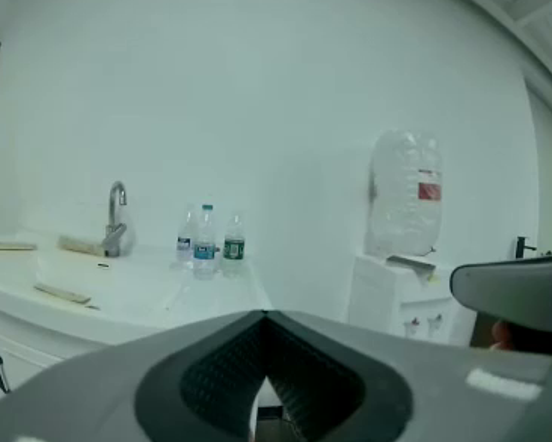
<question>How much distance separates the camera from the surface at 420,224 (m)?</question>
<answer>about 0.701 meters</answer>
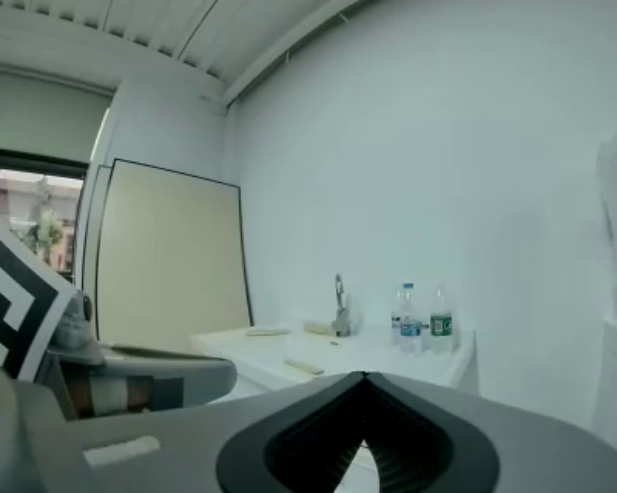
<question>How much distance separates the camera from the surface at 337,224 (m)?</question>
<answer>about 1.057 meters</answer>
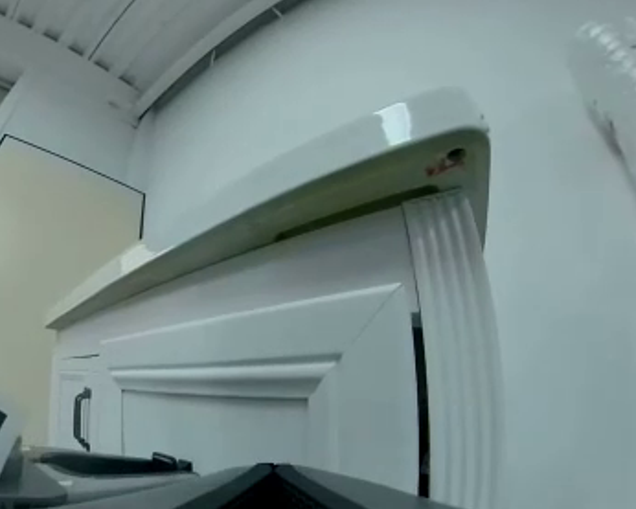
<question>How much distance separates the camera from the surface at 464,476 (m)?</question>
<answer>about 0.134 meters</answer>
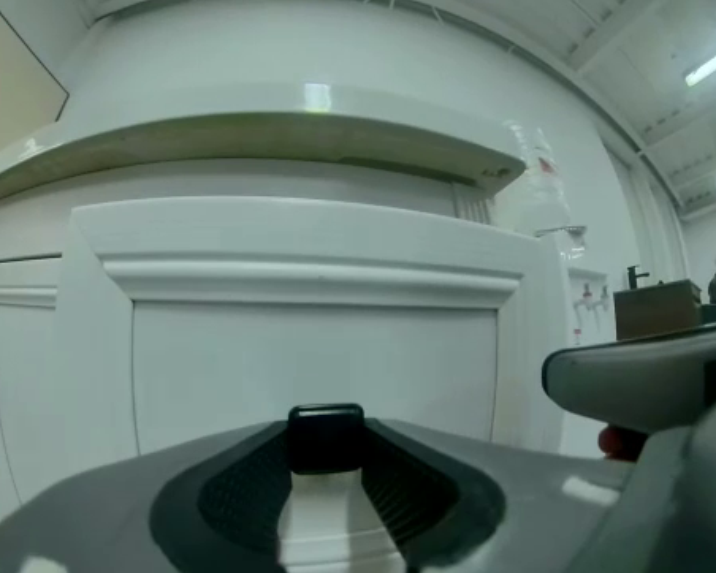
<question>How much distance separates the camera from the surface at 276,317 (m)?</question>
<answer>about 0.108 meters</answer>
